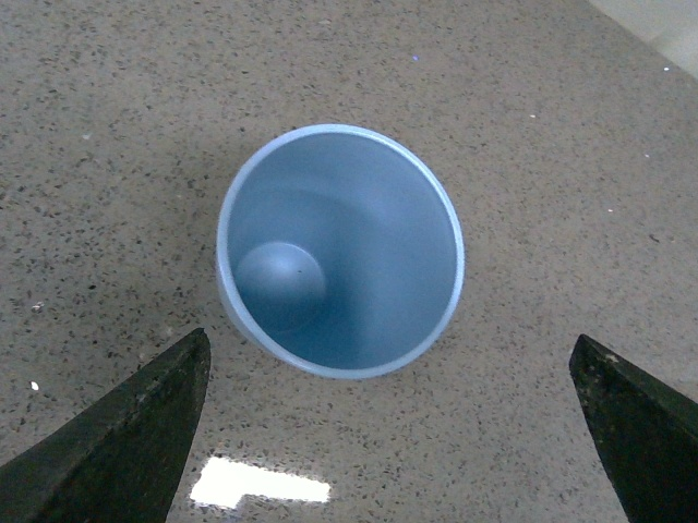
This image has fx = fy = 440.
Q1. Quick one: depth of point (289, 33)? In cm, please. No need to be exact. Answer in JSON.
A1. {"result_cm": 26}

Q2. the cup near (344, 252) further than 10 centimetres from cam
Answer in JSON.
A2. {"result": true}

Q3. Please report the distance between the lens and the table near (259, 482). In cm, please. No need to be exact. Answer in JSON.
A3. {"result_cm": 20}

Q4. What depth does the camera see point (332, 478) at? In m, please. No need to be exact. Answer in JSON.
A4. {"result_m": 0.21}

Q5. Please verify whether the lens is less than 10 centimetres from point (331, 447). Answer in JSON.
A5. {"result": false}

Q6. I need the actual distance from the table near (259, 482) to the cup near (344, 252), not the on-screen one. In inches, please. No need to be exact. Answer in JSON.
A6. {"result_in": 5}

